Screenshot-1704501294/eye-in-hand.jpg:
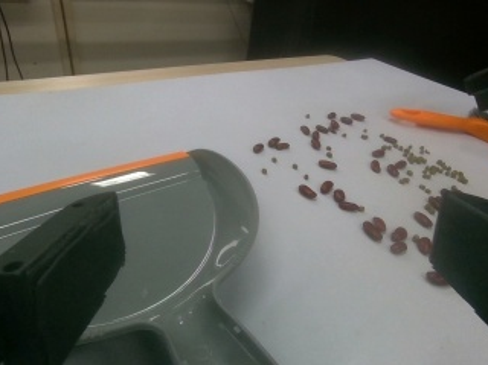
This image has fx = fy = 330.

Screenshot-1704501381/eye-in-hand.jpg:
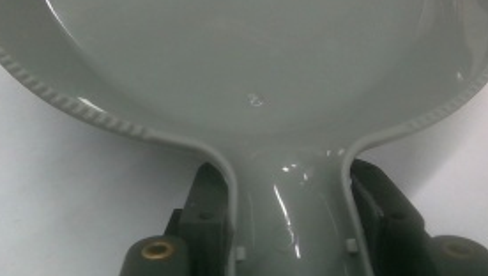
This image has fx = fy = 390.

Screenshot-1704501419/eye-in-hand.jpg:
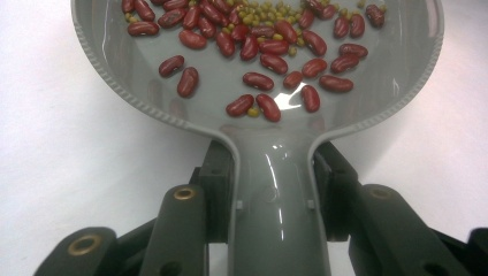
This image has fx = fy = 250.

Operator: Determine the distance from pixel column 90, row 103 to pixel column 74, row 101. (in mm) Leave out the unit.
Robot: 10
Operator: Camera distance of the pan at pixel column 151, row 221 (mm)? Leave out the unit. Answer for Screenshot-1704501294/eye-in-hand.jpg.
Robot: 211
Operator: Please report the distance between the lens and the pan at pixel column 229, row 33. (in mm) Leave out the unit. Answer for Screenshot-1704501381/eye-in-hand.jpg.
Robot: 141
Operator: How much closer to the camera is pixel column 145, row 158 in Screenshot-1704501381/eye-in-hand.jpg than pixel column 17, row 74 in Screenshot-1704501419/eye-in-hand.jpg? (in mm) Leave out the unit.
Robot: 24
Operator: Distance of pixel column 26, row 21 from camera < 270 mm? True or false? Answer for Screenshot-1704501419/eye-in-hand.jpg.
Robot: True
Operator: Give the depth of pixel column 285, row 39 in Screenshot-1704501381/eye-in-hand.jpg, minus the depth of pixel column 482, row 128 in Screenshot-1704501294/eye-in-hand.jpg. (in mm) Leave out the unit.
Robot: -259
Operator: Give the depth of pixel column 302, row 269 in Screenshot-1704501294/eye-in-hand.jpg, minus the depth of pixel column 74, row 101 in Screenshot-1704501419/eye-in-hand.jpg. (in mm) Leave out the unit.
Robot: 36
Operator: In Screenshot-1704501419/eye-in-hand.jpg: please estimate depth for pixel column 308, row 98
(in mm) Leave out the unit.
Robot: 174
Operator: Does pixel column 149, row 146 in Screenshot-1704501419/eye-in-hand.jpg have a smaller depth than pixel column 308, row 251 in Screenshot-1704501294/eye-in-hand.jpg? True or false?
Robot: True
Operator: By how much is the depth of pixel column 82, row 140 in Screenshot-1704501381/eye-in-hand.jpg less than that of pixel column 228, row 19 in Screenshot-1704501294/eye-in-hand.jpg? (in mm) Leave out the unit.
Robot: 1444
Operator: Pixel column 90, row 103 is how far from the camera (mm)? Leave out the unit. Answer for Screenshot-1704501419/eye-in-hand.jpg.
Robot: 165
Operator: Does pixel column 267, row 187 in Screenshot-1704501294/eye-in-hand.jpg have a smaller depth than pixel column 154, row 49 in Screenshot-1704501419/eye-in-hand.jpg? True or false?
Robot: False
